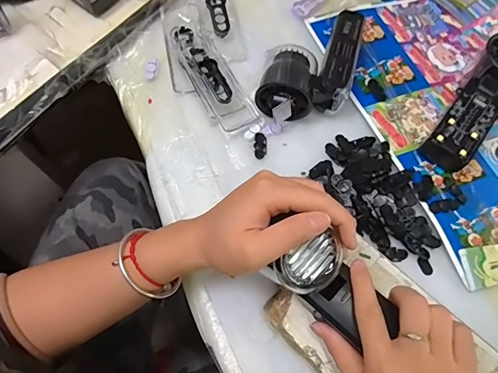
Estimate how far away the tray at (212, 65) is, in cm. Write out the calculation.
Opposite edges: (169, 9), (240, 131)
Actual span: about 15.2 cm
Apparent span = sqrt((240 - 169)^2 + (131 - 9)^2) = 141 px
Focal length: about 400 px
Distance = focal length * actual span / apparent span = 400 * 15.2 / 141 = 43.1 cm
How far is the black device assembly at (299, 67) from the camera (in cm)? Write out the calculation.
Opposite edges: (254, 102), (361, 38)
Actual span: about 13.1 cm
Apparent span = sqrt((361 - 254)^2 + (102 - 38)^2) = 125 px
Distance = focal length * actual span / apparent span = 400 * 13.1 / 125 = 41.9 cm
